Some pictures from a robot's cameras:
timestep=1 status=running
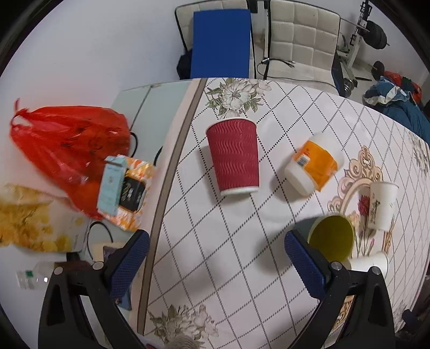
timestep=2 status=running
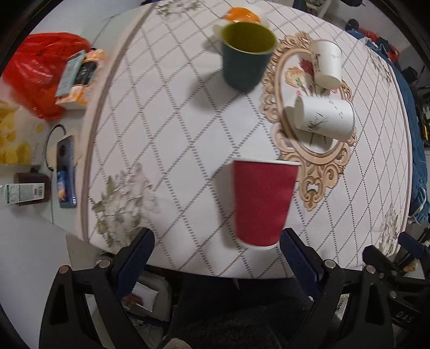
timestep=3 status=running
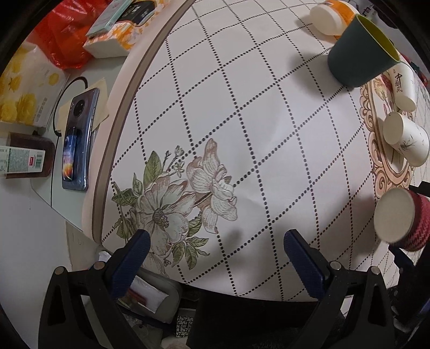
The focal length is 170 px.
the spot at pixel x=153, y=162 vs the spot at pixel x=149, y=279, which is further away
spot at pixel x=149, y=279

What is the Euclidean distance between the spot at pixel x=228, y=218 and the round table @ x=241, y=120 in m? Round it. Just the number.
0.10

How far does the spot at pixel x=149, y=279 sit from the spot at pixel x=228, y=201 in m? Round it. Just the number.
0.52

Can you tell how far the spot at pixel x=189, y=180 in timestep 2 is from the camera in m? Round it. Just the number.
0.25

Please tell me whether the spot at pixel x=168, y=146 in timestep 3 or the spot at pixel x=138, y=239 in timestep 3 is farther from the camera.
spot at pixel x=168, y=146 in timestep 3

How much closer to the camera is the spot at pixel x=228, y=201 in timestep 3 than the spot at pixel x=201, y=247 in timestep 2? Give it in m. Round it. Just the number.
0.08

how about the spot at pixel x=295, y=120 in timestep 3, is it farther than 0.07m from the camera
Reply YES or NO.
YES

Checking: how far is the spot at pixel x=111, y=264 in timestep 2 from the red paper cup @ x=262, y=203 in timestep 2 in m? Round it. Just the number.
0.15

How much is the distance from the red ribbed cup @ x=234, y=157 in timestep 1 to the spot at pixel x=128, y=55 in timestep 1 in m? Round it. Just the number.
0.60

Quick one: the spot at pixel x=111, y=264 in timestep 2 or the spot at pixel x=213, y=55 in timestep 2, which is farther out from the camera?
spot at pixel x=213, y=55 in timestep 2

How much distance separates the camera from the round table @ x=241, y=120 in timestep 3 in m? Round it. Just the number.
0.16

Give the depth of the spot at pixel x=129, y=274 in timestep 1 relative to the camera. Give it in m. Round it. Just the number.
0.08

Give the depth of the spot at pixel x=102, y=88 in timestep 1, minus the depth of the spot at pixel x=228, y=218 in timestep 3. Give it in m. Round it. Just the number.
0.21

